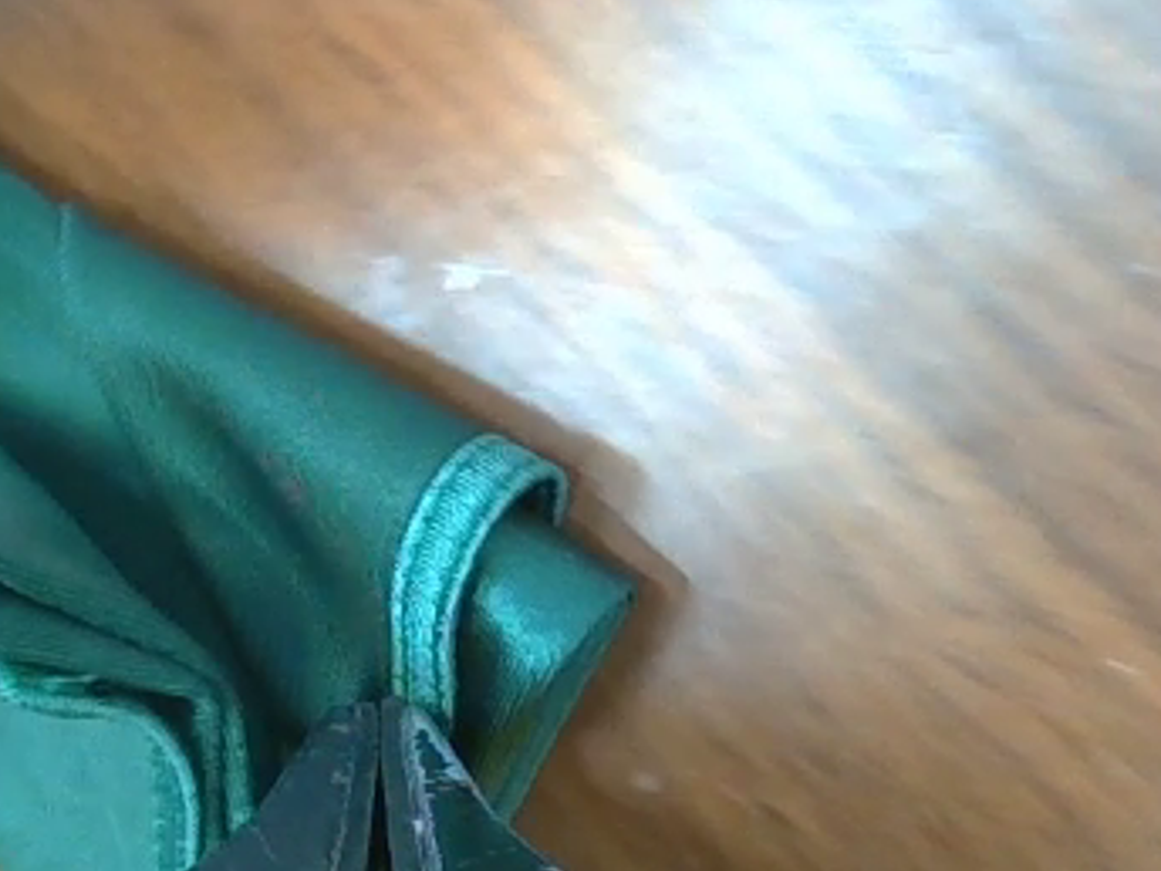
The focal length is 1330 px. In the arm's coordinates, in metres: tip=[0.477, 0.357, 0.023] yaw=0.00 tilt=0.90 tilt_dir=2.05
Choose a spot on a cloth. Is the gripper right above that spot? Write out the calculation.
Cloth: at (160, 535)
Where the gripper would land: (420, 719)
Offset right in the picture ~ -0.034 m
Offset up in the picture ~ 0.021 m
Picture right, in the arm's axes = (cos(yaw), sin(yaw)) = (cos(0.00), sin(0.00)) = (1.000, 0.000)
Picture up, in the arm's axes = (-sin(yaw), cos(yaw)) = (0.000, 1.000)
Move = offset right * picture right + offset up * picture up = -0.034 * (1.000, 0.000) + 0.021 * (0.000, 1.000) = (-0.034, 0.021) m
Target = tip + move = (0.477, 0.357) + (-0.034, 0.021) = (0.443, 0.378) m
Distance to move = sqrt((-0.034)**2 + 0.021**2) = 0.040 m
Lined up (within 0.02 m)? 0.040 >= 0.02, so no
